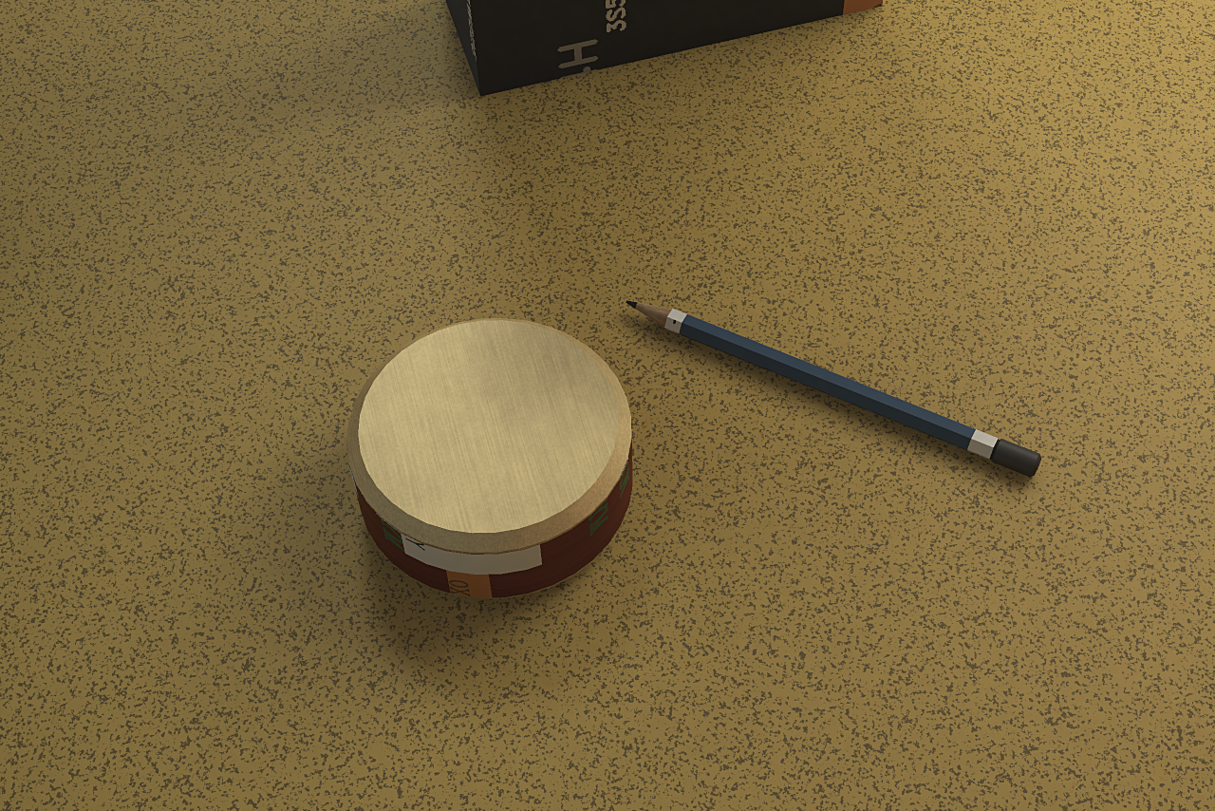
Checking the point at (774, 29) against the point at (617, 489), the farther from the camera turns out to be the point at (774, 29).
From the point at (550, 494) to the pencil at pixel (846, 389) it is 4 in.
Seen from the camera, the point at (502, 204) lies at a depth of 24 in.
The range from the camera to the can at pixel (492, 458) is 20 in.
The point at (607, 51) lies at roughly 25 in from the camera.
As the crow flies, the can at pixel (492, 458) to the point at (607, 51) is 8 in.
Looking through the camera, the point at (550, 494) is about 20 in away.
The pencil at pixel (846, 389) is at a depth of 22 in.
